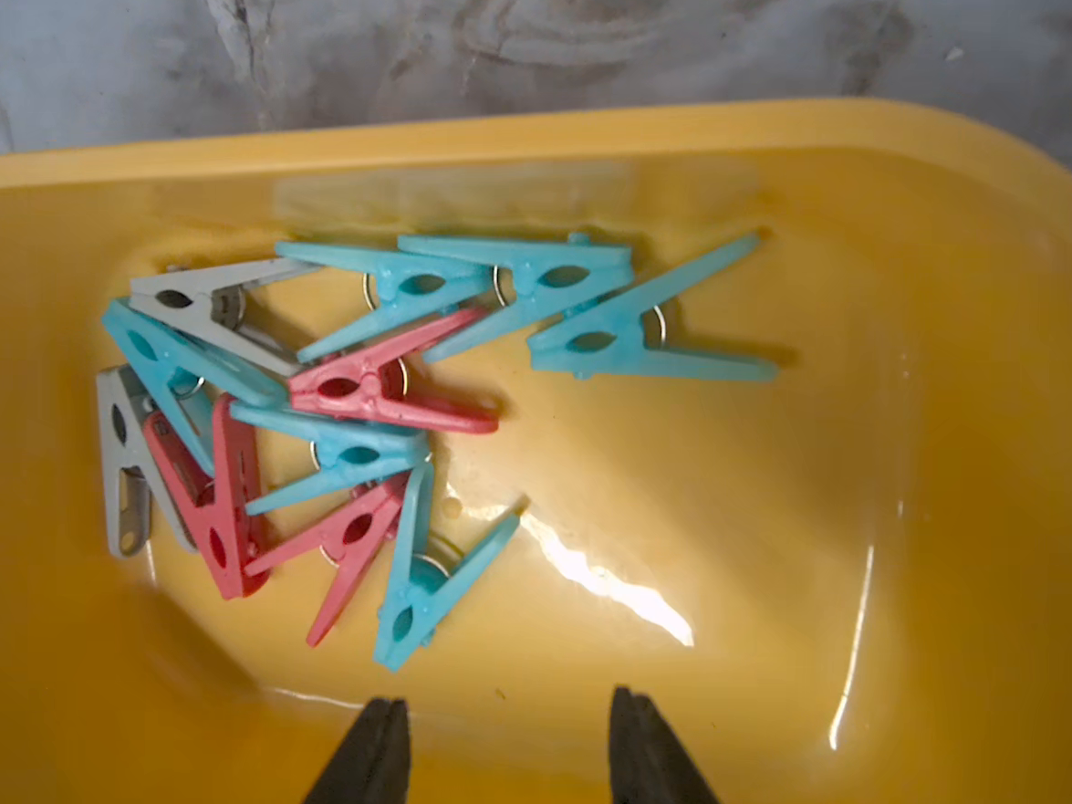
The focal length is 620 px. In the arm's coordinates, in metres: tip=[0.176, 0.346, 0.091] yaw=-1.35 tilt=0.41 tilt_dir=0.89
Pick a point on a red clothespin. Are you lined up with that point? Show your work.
Red clothespin: pixel (344, 388)
Spot straight below the gripper: (586, 542)
Gap right in the image ≈ -0.064 m
Gap up in the image ≈ 0.038 m
Image right, in the arm's axes = (cos(yaw), sin(yaw)) = (cos(-1.35), sin(-1.35)) = (0.219, -0.976)
Image up, in the arm's axes = (-sin(yaw), cos(yaw)) = (0.976, 0.219)
Move = gap right · image right + gap up · image up = -0.064 · (0.219, -0.976) + 0.038 · (0.976, 0.219) = (0.023, 0.071) m
Goal = tip + move = (0.176, 0.346) + (0.023, 0.071) = (0.199, 0.417) m
Length of the move = √(0.023² + 0.071²) = 0.075 m
Lined up (within 0.02 m)? 0.075 ≥ 0.02, so no
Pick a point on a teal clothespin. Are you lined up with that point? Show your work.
Teal clothespin: pixel (593, 342)
Spot straight below the gripper: (586, 542)
Gap right in the image ≈ 0.002 m
Gap up in the image ≈ 0.051 m
Image right, in the arm's axes = (cos(yaw), sin(yaw)) = (cos(-1.35), sin(-1.35)) = (0.219, -0.976)
Image up, in the arm's axes = (-sin(yaw), cos(yaw)) = (0.976, 0.219)
Move = gap right · image right + gap up · image up = 0.002 · (0.219, -0.976) + 0.051 · (0.976, 0.219) = (0.050, 0.009) m
Goal = tip + move = (0.176, 0.346) + (0.050, 0.009) = (0.226, 0.355) m
Length of the move = √(0.050² + 0.009²) = 0.051 m
Lined up (within 0.02 m)? 0.051 ≥ 0.02, so no
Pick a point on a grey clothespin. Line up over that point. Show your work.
Grey clothespin: pixel (125, 407)
Spot straight below the gripper: (586, 542)
Gap right in the image ≈ -0.131 m
Gap up in the image ≈ 0.030 m
Image right, in the arm's axes = (cos(yaw), sin(yaw)) = (cos(-1.35), sin(-1.35)) = (0.219, -0.976)
Image up, in the arm's axes = (-sin(yaw), cos(yaw)) = (0.976, 0.219)
Move = gap right · image right + gap up · image up = -0.131 · (0.219, -0.976) + 0.030 · (0.976, 0.219) = (0.001, 0.134) m
Goal = tip + move = (0.176, 0.346) + (0.001, 0.134) = (0.177, 0.480) m
Length of the move = √(0.001² + 0.134²) = 0.134 m
Lined up before the move (within 0.02 m)? 0.134 ≥ 0.02, so no
